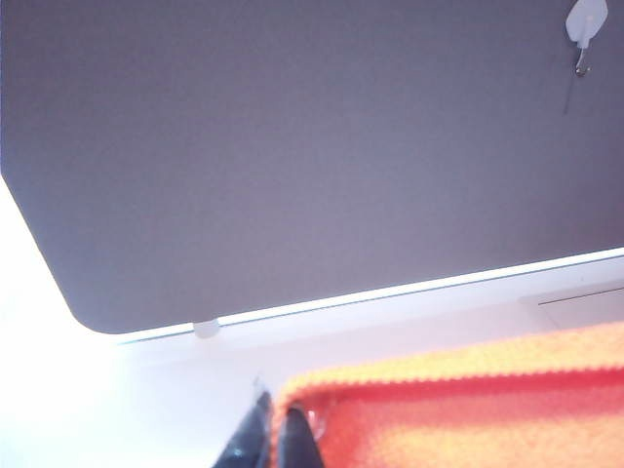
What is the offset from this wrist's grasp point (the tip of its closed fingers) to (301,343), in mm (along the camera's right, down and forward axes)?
(-8, 62, 312)

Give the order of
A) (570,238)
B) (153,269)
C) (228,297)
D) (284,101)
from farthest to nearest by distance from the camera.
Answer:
1. (570,238)
2. (228,297)
3. (153,269)
4. (284,101)

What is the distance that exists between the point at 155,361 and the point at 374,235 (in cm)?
22.5

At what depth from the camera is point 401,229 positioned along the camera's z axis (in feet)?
1.287

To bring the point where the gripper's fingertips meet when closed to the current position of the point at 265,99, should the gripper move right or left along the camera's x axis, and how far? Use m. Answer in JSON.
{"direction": "left", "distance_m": 0.028}

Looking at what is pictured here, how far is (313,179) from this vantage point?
34.5cm

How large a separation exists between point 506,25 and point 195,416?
369 millimetres

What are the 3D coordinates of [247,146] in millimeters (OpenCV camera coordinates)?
(-53, -64, 319)

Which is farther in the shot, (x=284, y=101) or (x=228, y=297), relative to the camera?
(x=228, y=297)

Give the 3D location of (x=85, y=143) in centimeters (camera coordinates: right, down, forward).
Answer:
(-15.6, -6.1, 29.5)

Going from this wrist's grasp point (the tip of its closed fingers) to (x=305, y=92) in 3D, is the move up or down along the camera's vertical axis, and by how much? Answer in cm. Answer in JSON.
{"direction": "up", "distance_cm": 13.6}

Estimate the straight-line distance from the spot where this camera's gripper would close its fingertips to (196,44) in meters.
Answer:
0.247

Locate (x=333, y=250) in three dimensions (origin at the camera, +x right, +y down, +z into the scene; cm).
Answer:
(1.2, 1.3, 39.0)

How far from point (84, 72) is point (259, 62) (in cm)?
10.7

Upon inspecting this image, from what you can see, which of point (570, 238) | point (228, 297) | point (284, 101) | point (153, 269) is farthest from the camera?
point (570, 238)

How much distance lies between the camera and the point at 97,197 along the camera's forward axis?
318mm

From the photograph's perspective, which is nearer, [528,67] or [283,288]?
[528,67]

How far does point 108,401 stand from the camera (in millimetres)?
364

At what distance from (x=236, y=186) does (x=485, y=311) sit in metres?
0.266

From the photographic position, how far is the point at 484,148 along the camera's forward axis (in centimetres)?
36.1

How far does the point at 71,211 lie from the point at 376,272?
10.09 inches

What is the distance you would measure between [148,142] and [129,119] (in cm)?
1.9

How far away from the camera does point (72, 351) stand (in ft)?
1.344

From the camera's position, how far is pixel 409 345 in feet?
1.312

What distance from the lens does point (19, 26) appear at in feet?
0.821

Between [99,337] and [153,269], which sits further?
[99,337]

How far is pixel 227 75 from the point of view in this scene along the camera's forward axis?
28.9 cm
